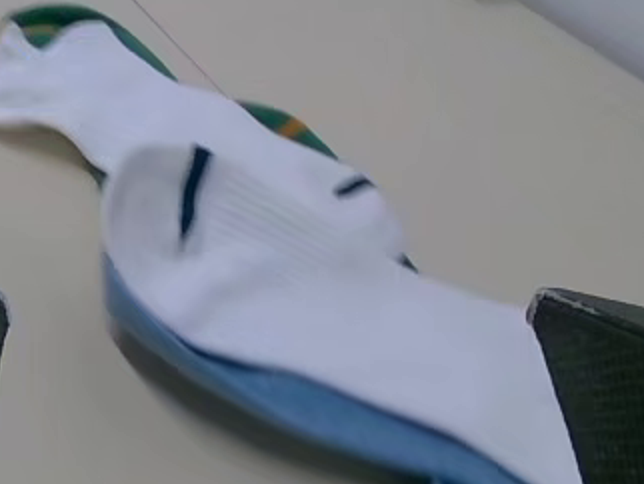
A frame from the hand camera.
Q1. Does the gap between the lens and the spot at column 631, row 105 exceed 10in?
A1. yes

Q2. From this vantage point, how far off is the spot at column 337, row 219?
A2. 0.329m

